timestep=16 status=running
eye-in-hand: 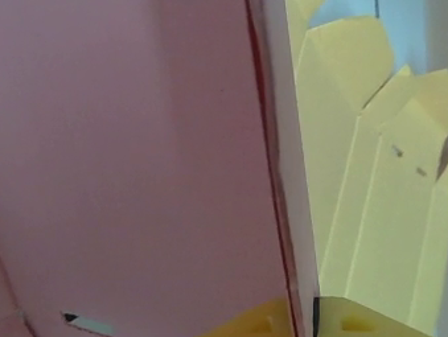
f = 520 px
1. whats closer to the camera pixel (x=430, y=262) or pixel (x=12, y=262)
pixel (x=12, y=262)
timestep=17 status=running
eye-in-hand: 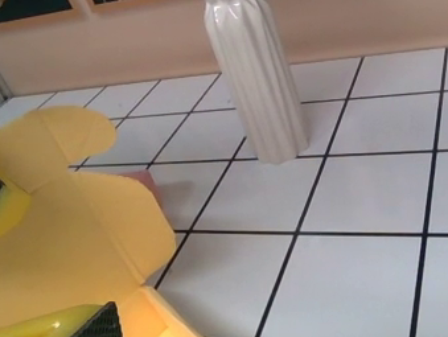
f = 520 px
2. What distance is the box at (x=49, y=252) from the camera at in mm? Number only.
318
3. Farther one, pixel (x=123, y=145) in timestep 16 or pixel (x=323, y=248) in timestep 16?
pixel (x=323, y=248) in timestep 16
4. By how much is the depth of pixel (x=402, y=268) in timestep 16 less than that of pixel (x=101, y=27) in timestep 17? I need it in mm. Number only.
405
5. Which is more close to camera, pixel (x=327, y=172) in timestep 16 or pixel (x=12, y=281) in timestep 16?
pixel (x=12, y=281) in timestep 16
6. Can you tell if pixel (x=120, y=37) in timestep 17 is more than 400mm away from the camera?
yes
